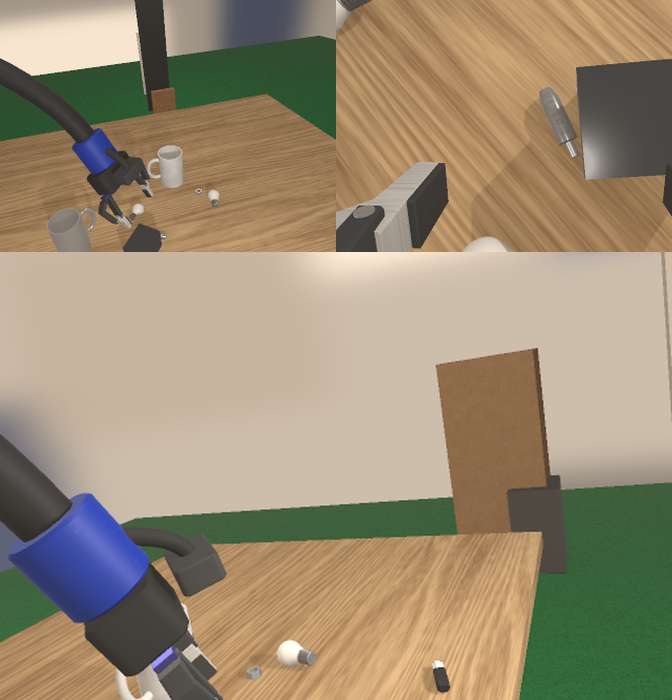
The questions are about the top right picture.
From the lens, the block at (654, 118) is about 13 cm away.
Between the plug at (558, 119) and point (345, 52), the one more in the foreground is the plug at (558, 119).
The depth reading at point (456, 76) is 22 cm.
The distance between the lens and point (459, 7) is 22 cm.
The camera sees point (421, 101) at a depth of 22 cm.
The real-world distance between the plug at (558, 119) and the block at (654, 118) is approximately 6 cm.
